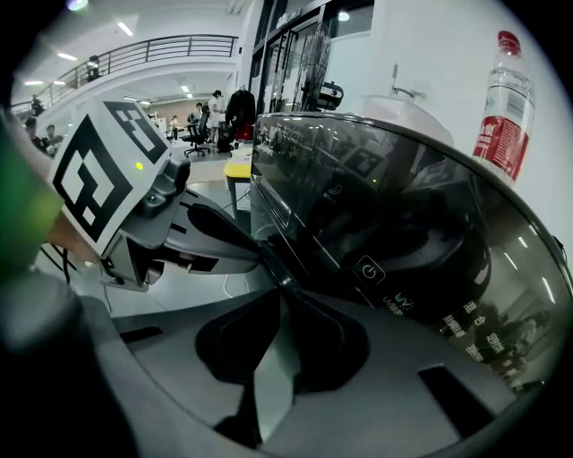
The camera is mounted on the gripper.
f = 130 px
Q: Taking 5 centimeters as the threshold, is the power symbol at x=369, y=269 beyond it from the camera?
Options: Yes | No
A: Yes
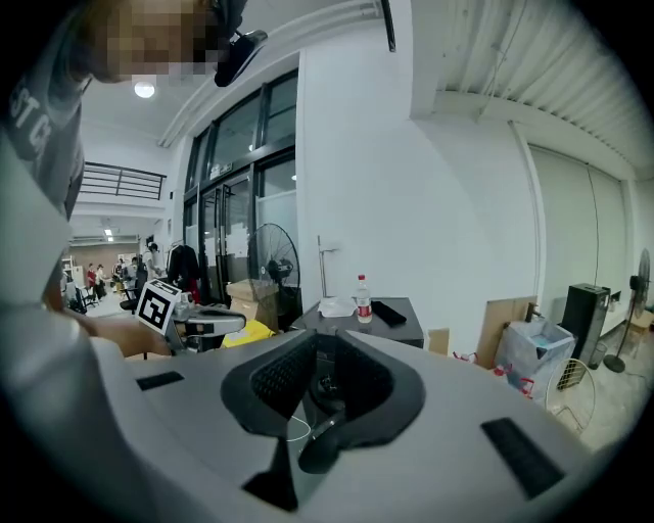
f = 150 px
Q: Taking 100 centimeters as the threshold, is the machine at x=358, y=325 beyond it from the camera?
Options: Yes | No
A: No
